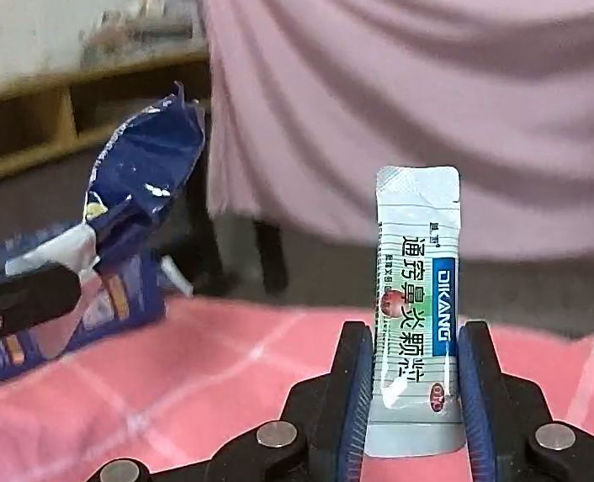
[INFO] the spot at pixel (427, 36)-the spot at pixel (577, 411) closer to camera: The spot at pixel (577, 411)
[INFO] farther item, the spot at pixel (16, 367) vs the spot at pixel (157, 73): The spot at pixel (157, 73)
[INFO] the spot at pixel (221, 58) depth: 46.4 inches
[INFO] the spot at pixel (315, 239) depth value: 55.4 inches
[INFO] depth at the spot at pixel (143, 76): 46.2 inches
